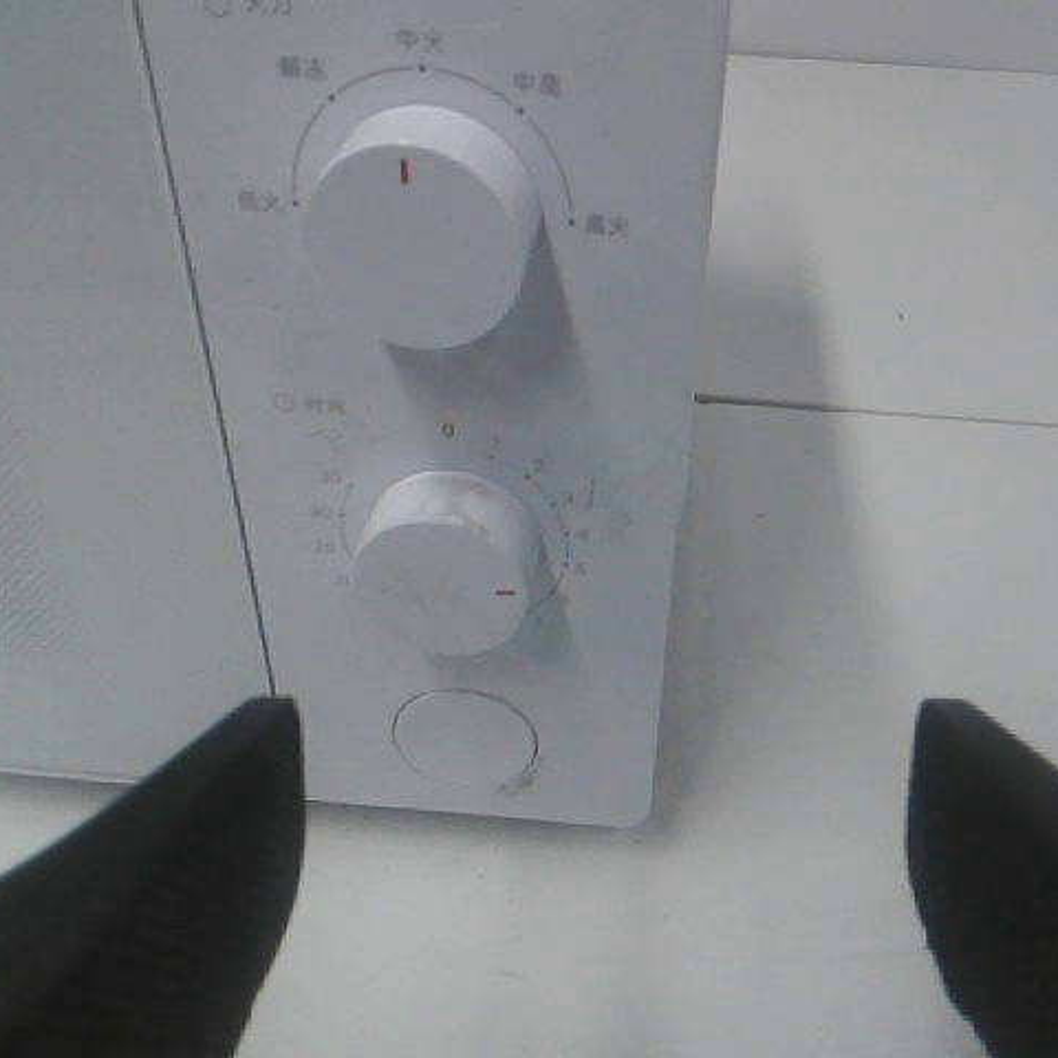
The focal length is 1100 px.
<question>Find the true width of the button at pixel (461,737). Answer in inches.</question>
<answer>I'd put it at 1.4 inches.</answer>
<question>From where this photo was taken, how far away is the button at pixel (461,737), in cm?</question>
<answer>Maybe 26.9 centimeters.</answer>
